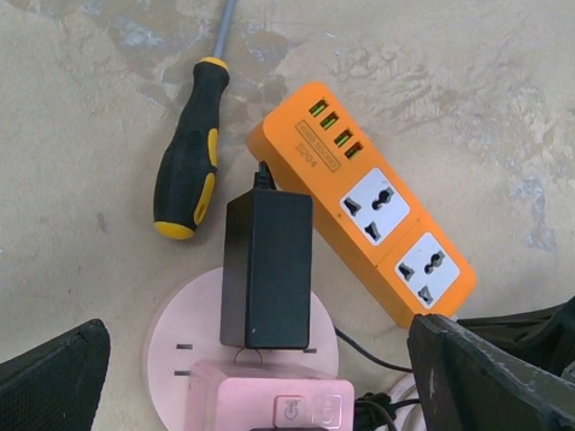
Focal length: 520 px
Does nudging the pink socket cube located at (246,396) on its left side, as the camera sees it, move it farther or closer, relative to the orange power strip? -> Closer.
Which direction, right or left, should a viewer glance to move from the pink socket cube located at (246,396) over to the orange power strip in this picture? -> Right.
